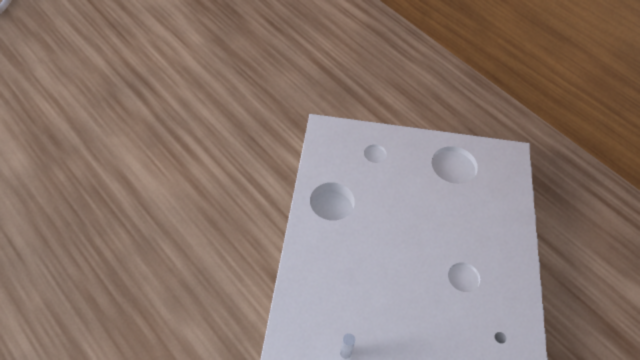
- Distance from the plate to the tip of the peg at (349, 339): 2.4 centimeters
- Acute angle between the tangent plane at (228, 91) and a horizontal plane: 0 degrees
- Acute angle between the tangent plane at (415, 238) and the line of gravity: 90 degrees
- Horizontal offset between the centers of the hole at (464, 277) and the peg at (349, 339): 9.0 centimeters
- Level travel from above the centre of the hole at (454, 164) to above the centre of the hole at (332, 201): 9.4 centimeters
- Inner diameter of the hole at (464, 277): 2.0 centimeters
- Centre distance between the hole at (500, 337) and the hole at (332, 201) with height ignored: 13.5 centimeters
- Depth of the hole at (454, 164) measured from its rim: 0.5 centimeters
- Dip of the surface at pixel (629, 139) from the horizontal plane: 90 degrees
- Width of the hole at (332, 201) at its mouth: 3.0 centimeters
